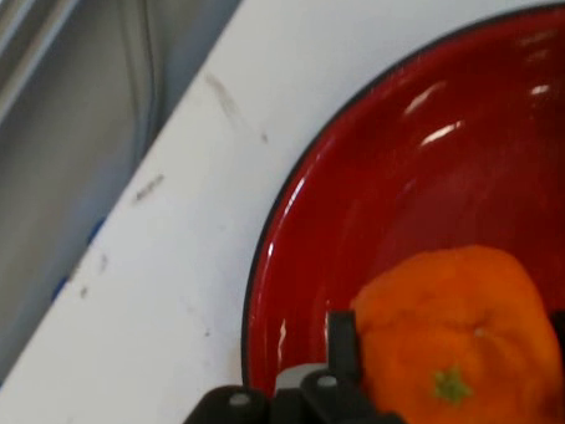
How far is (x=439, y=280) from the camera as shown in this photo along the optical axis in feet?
0.582

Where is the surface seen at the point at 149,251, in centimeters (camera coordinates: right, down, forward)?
(-6.0, 1.8, 34.5)

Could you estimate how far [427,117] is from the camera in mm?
299

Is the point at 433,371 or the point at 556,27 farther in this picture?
the point at 556,27

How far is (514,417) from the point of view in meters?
0.156

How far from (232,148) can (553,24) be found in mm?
145

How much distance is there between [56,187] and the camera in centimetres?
56.3

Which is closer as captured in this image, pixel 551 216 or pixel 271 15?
pixel 551 216

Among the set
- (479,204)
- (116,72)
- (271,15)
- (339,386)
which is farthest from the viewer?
(116,72)

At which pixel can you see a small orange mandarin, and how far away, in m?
(464, 350), 0.162 m

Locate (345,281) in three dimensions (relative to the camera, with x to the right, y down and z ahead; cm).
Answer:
(2.6, 2.9, 30.8)

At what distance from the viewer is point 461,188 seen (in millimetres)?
302

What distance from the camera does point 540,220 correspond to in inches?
11.45

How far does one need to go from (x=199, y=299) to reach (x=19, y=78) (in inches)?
7.87

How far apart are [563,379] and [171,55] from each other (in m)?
0.510

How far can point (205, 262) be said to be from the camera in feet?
1.099

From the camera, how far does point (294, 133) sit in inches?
13.11

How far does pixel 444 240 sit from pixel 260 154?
9.1cm

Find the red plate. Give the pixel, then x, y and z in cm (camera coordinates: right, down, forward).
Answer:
(416, 169), at (5.5, -1.7, 30.5)
